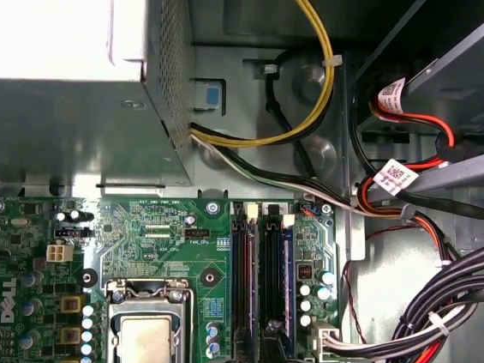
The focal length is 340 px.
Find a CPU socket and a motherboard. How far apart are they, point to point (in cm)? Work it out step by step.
CPU socket: pixel (150, 311), depth ≈ 20.3 cm
Motherboard: pixel (97, 293), depth ≈ 20.6 cm
Difference in the image plane ≈ 3.5 cm
Depth difference = 20.6 − 20.3 = 0.3 cm
Total distance = √(difference in the image plane² + depth difference²) = √(3.5² + 0.3²) = 3.5 cm
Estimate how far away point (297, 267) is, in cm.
20.8
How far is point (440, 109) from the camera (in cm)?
18.9
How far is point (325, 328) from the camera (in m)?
0.192
